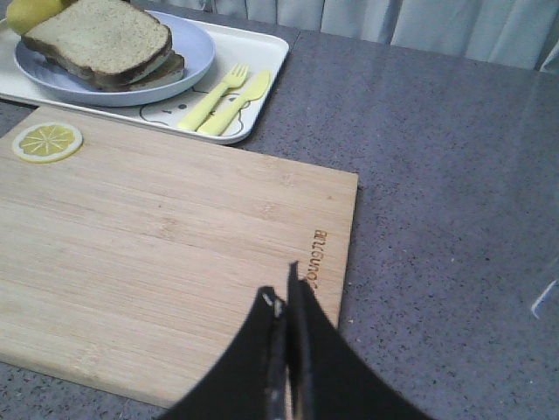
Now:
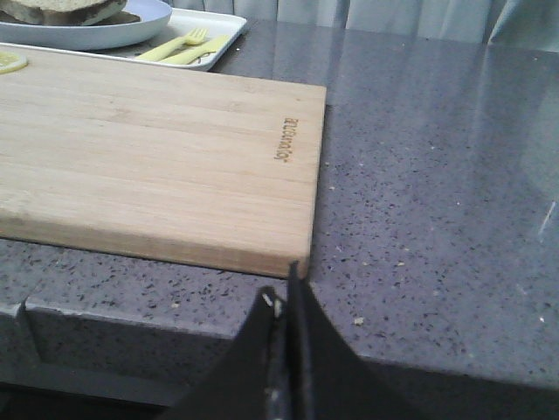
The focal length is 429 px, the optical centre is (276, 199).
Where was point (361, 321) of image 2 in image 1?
out of view
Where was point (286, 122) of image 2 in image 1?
[315, 238]
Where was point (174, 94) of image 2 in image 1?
[215, 192]
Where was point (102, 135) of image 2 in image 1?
[153, 260]
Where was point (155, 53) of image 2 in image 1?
[199, 111]
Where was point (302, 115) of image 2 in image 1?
[331, 224]
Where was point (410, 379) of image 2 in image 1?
out of view
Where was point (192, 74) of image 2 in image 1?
[233, 155]
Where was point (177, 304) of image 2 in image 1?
out of view
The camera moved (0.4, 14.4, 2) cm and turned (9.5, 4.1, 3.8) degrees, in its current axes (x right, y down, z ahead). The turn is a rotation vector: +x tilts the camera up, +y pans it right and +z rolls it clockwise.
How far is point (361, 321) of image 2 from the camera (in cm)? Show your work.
Match in image 1: out of view, so can't triangulate
Depth ≈ 18.7 cm
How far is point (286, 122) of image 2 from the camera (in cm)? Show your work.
Match in image 1: (315, 238)
Lens distortion: small
With the camera's turn undone = (315, 238) rotated by (-9.5, -4.1, -3.8) degrees = (290, 309)
Shift in y = 309 - 122 = 187 px
Pixels from centre = 309 - 199 = 110 px
Depth = (focal length * move down - pixels from centre * move ahead) / shift = (429 * 14.4 - 110 * 2) / 187 = (6177.6 - 220) / 187 = 5957.6 / 187 = 31.9 cm
